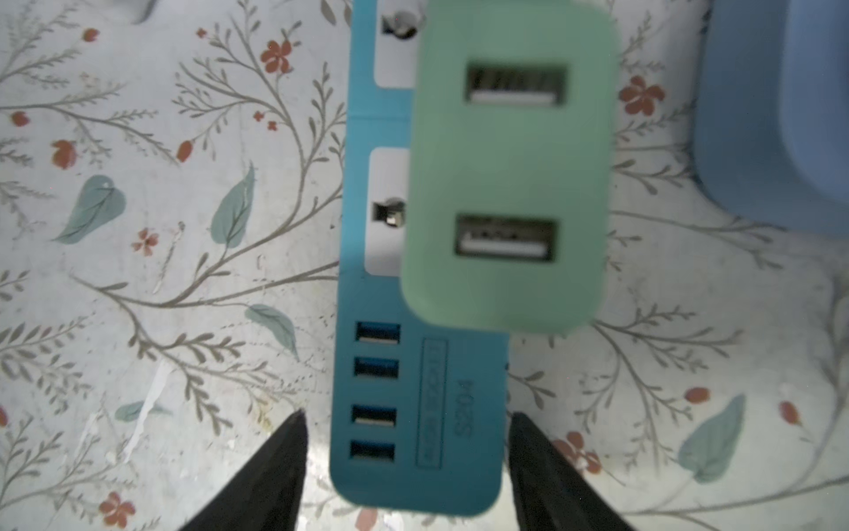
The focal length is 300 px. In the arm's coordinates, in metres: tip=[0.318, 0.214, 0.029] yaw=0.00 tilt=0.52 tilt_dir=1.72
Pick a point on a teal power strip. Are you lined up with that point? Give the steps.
Teal power strip: at (459, 367)
Going straight down, the gripper lands at: (405, 428)
Offset right in the image ≈ 0.016 m
Offset up in the image ≈ 0.022 m
Image right, in the arm's axes = (cos(yaw), sin(yaw)) = (cos(0.00), sin(0.00)) = (1.000, 0.000)
Image up, in the arm's axes = (-sin(yaw), cos(yaw)) = (0.000, 1.000)
Move = offset right × image right + offset up × image up = 0.016 × (1.000, 0.000) + 0.022 × (0.000, 1.000) = (0.016, 0.022) m
Target = tip + move = (0.318, 0.214) + (0.016, 0.022) = (0.334, 0.236) m
Length of the move = √(0.016² + 0.022²) = 0.027 m
Lined up (within 0.02 m)? 0.027 ≥ 0.02, so no
